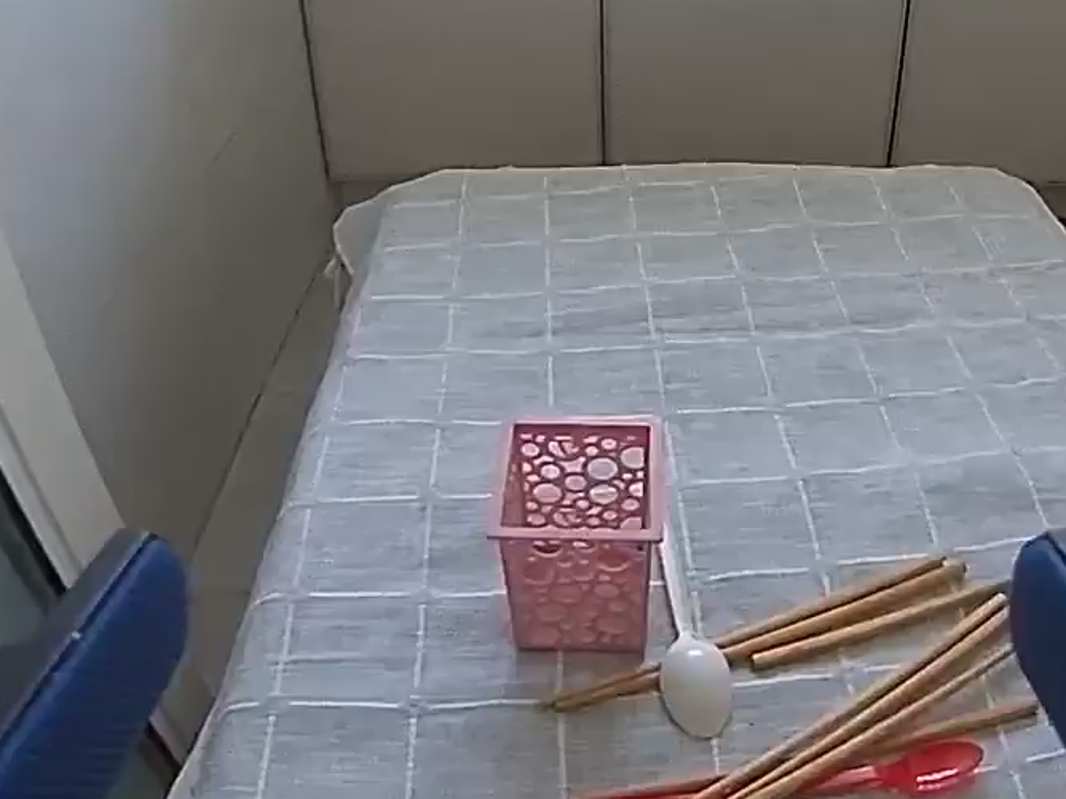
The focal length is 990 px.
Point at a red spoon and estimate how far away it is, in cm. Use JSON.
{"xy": [937, 766], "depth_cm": 39.8}
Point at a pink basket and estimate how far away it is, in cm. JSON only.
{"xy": [581, 485], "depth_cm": 49.2}
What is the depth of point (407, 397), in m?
0.63
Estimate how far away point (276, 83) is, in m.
1.13
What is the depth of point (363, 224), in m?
0.86
